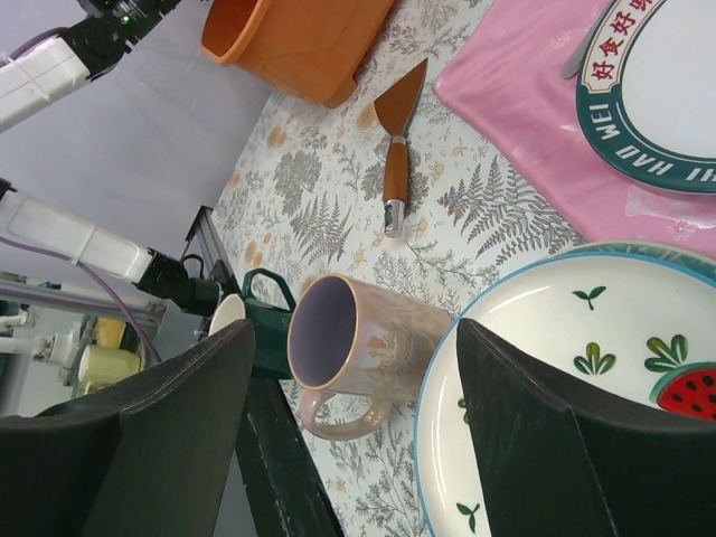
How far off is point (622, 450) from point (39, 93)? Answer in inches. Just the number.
27.6
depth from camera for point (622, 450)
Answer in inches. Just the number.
2.2
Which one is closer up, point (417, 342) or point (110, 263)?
point (417, 342)
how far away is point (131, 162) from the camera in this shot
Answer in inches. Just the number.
34.3
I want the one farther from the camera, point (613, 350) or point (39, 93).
point (39, 93)
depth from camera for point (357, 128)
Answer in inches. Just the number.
22.8
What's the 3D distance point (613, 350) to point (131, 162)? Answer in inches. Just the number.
35.8
